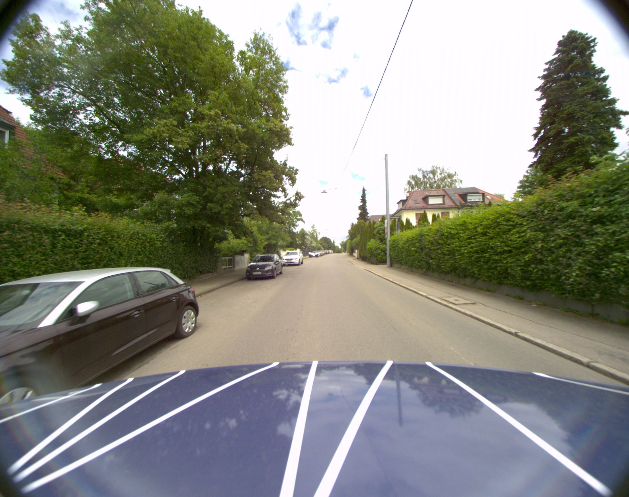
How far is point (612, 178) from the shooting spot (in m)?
3.99

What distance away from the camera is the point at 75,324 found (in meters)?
2.32

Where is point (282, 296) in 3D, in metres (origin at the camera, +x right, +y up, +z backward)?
(-1.25, -1.70, -8.25)

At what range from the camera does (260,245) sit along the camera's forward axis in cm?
2478

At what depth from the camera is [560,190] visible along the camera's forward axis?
504cm

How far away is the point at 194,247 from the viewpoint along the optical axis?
10.8m

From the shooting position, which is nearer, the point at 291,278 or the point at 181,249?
the point at 181,249

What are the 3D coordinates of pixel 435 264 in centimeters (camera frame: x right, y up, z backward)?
(553, -63, -1016)

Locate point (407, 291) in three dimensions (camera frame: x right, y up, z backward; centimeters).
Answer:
(361, -161, -871)

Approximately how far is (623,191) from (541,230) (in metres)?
1.43

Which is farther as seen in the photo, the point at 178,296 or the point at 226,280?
the point at 226,280

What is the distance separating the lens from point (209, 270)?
1265cm

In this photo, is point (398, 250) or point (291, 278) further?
point (398, 250)

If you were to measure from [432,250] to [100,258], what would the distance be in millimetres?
12145

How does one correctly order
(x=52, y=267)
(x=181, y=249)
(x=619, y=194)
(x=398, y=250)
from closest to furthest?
(x=619, y=194), (x=52, y=267), (x=181, y=249), (x=398, y=250)

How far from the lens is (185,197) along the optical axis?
922 centimetres

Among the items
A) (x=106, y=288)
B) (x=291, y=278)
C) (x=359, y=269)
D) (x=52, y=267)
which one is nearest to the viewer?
(x=106, y=288)

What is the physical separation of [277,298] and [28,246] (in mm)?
5982

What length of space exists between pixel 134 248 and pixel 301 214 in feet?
132

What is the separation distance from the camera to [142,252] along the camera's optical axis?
25.3ft

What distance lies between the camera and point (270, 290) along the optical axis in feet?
31.2

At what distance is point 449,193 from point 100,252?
1682 inches

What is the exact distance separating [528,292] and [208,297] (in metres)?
10.1
